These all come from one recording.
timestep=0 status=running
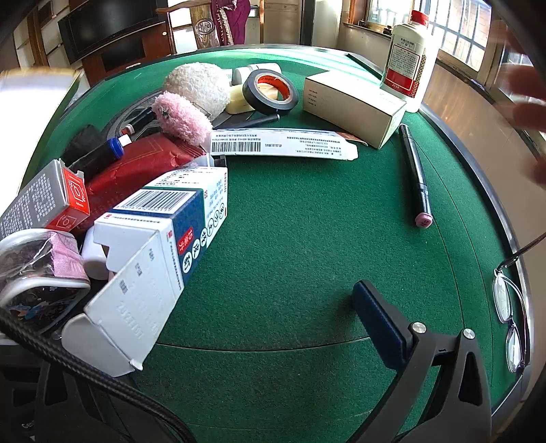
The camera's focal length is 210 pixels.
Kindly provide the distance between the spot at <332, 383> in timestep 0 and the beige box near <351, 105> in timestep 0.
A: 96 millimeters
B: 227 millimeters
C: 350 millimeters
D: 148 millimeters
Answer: B: 227 millimeters
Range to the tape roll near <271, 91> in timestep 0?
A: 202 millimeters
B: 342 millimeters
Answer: A: 202 millimeters
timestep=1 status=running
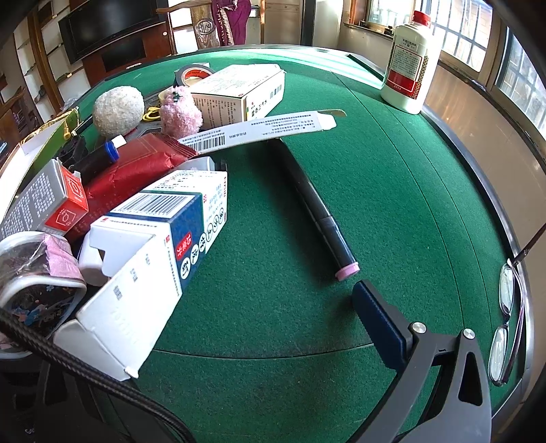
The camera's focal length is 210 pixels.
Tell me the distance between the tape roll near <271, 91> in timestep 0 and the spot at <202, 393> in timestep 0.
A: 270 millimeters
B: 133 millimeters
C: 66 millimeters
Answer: A: 270 millimeters
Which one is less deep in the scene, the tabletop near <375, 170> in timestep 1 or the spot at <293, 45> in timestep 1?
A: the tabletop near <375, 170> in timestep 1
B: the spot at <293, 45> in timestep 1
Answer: A: the tabletop near <375, 170> in timestep 1
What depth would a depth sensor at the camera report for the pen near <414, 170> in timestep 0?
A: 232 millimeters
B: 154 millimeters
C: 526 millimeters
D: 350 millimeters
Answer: B: 154 millimeters
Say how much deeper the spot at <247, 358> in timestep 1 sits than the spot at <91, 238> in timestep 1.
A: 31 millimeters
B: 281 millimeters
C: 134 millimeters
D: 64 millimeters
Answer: A: 31 millimeters
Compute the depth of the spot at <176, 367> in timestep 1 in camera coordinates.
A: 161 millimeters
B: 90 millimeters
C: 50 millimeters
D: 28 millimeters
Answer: B: 90 millimeters
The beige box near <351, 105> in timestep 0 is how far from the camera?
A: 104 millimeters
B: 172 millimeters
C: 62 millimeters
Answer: B: 172 millimeters
